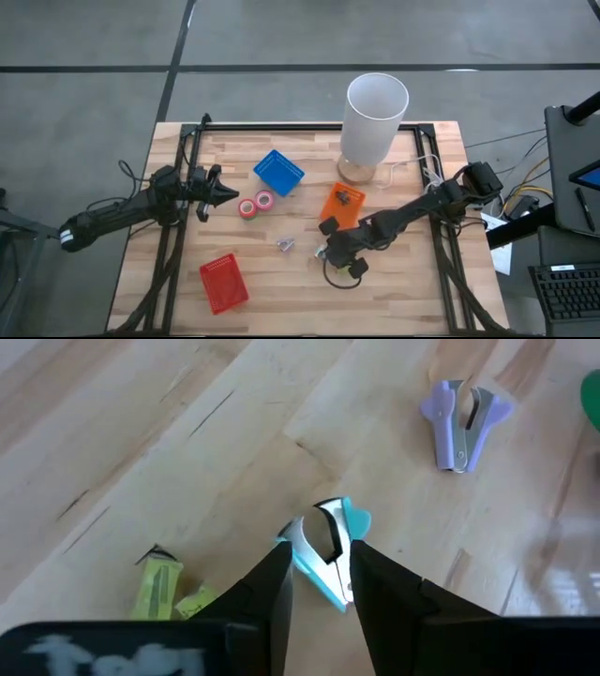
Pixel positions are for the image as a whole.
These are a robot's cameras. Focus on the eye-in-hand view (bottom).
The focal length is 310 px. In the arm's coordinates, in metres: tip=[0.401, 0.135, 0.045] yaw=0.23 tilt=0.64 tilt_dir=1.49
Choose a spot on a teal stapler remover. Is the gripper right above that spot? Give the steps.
Teal stapler remover: at (326, 562)
Where the gripper would land: (303, 565)
Gap right in the image ≈ 0.015 m
Gap up in the image ≈ 0.003 m
Image right, in the arm's axes = (cos(yaw), sin(yaw)) = (cos(0.23), sin(0.23)) = (0.974, 0.228)
Image up, in the arm's axes = (-sin(yaw), cos(yaw)) = (-0.228, 0.974)
Move = gap right · image right + gap up · image up = 0.015 · (0.974, 0.228) + 0.003 · (-0.228, 0.974) = (0.014, 0.006) m
New position = tip + move = (0.401, 0.135) + (0.014, 0.006) = (0.415, 0.141) m
Distance to move = √(0.014² + 0.006²) = 0.015 m
Lined up (within 0.02 m)? 0.015 < 0.02, so yes
